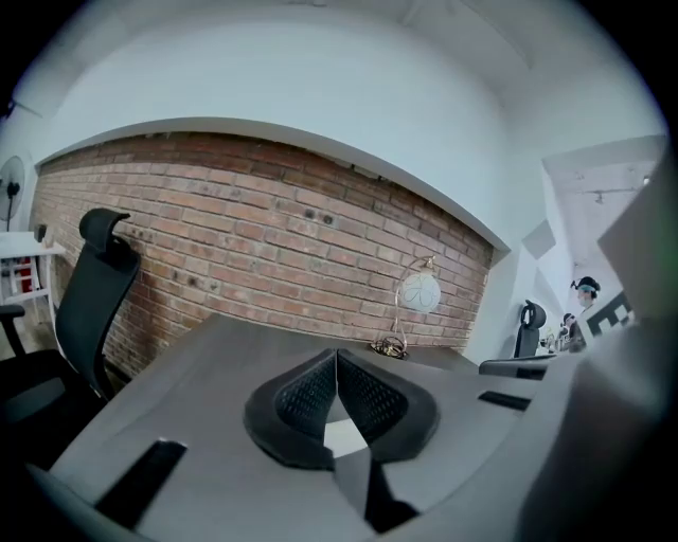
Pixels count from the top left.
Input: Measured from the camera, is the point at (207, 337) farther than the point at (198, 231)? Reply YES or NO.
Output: NO
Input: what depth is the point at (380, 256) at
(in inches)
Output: about 22.6 in
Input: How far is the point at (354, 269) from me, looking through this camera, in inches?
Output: about 22.0 in
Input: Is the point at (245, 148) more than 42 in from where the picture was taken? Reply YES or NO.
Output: NO
